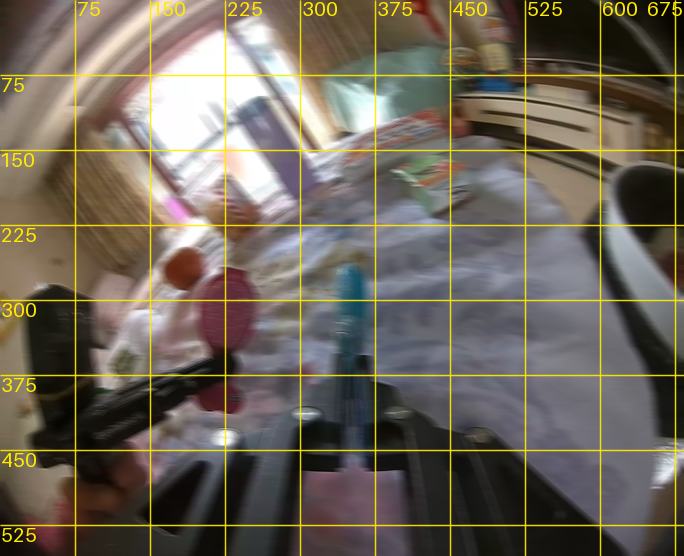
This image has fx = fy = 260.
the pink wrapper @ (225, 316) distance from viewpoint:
0.5 ft
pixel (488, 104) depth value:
3.1 ft
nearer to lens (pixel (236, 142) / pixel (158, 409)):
pixel (158, 409)
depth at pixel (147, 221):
5.2 ft
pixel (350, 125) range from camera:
5.3 ft
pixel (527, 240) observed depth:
0.4 ft
